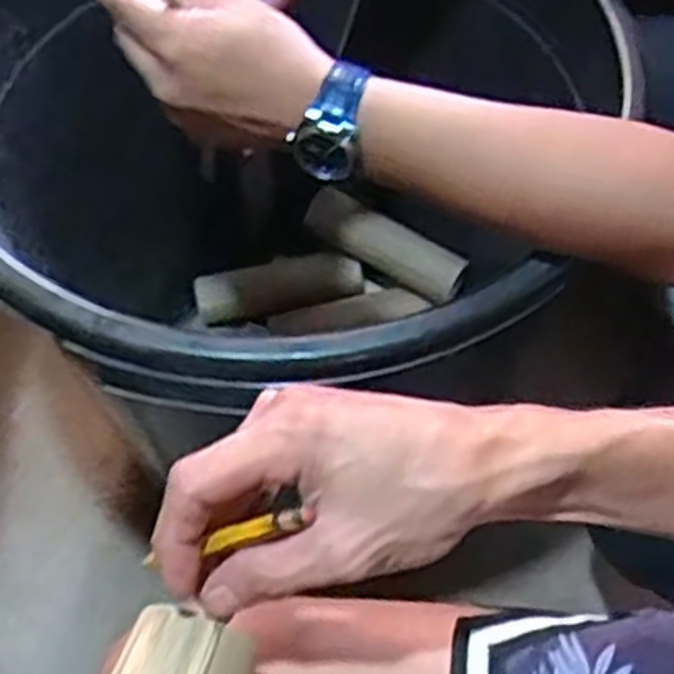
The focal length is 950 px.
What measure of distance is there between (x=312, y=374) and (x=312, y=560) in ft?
0.58

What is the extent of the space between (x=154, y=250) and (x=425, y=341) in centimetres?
58.7

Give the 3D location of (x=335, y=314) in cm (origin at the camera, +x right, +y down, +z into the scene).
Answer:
(-0.1, -2.6, 105.3)

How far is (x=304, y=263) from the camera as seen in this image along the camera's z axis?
104.0 cm

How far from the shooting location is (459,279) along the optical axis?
98.5cm

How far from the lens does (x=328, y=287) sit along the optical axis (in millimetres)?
1047

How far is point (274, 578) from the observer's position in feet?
1.18

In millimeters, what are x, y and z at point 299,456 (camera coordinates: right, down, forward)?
(-13, 43, 350)

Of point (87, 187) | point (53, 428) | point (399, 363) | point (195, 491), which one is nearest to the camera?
point (195, 491)

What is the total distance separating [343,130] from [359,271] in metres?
0.55

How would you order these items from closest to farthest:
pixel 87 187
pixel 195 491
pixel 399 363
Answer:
pixel 195 491
pixel 399 363
pixel 87 187

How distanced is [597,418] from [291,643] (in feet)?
0.55

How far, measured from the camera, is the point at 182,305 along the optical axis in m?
1.10

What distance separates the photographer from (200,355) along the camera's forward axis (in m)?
0.52

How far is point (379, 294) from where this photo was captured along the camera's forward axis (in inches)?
41.21

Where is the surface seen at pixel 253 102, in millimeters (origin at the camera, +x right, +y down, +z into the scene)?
(-45, -126, 509)

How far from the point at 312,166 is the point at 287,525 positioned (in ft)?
0.78

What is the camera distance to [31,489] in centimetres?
105.1

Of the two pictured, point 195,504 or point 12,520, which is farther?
point 12,520

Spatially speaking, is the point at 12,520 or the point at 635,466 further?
the point at 12,520

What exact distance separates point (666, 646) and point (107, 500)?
68.9 cm

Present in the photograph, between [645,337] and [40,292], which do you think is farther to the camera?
[645,337]

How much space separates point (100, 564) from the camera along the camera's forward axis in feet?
3.21
